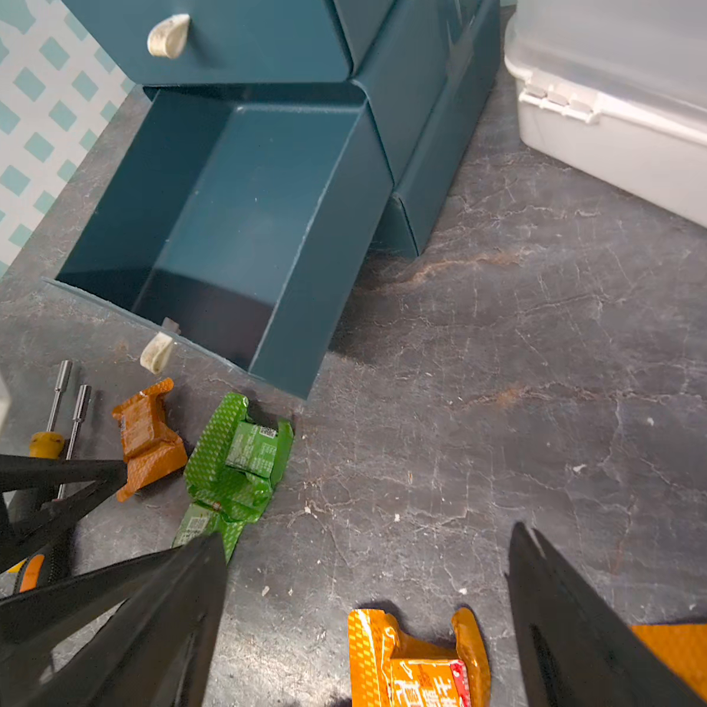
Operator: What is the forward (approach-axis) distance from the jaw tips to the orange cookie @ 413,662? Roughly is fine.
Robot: 5cm
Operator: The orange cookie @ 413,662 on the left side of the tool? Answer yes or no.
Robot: No
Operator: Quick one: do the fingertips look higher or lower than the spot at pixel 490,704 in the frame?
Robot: Higher
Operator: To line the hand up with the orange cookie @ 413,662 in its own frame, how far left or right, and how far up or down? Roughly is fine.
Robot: 3cm right, then 15cm down
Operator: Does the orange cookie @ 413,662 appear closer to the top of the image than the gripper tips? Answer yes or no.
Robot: No
